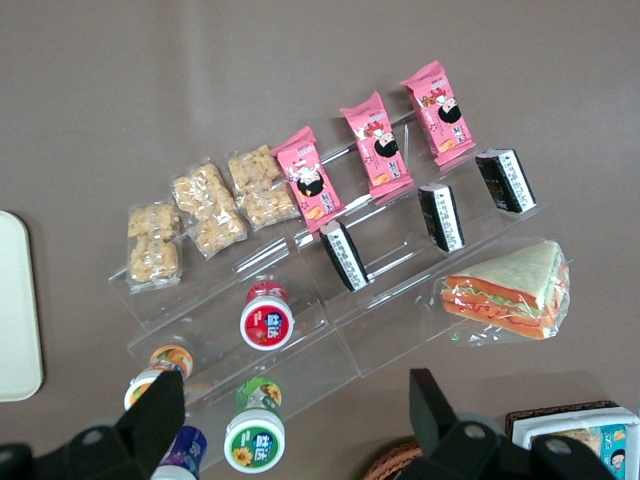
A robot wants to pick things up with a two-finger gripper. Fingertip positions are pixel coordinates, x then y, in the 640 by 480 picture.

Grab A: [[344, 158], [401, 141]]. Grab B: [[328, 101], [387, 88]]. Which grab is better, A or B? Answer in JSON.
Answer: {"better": "A", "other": "off_balance"}

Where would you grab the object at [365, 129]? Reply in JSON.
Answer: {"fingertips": [[346, 168], [402, 139]]}

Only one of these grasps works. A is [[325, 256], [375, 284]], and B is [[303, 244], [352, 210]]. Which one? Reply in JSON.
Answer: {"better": "B", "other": "blocked"}

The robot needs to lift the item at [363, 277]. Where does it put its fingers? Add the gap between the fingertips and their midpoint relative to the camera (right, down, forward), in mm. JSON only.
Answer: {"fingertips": [[322, 264], [361, 244]], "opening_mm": 51, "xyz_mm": [20, 16, 453]}

